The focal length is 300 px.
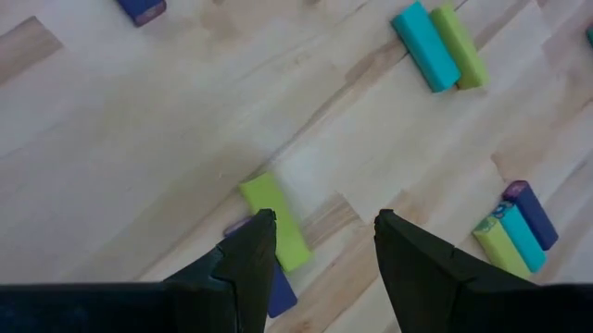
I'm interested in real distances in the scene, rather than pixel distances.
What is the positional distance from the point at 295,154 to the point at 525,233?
0.247 m

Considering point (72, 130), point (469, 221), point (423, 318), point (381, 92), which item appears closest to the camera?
point (423, 318)

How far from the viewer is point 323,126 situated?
0.796ft

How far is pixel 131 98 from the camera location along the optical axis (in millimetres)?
202

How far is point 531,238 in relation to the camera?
0.974 ft

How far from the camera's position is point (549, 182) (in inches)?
12.59

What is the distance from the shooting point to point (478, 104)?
286 millimetres

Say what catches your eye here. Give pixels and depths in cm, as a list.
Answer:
- yellow-green block [288,236]: 22.6 cm

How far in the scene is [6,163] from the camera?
0.606ft

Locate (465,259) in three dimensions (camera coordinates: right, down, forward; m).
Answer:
(0.038, 0.021, 0.068)

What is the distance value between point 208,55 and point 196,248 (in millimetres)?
140

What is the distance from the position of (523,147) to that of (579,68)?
114mm

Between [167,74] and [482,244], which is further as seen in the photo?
[482,244]

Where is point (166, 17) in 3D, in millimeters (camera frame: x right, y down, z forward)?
(-92, -105, 205)

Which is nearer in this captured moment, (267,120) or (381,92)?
(267,120)

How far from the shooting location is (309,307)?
249 mm

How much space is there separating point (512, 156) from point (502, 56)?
3.94 inches

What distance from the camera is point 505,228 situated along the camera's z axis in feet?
0.946
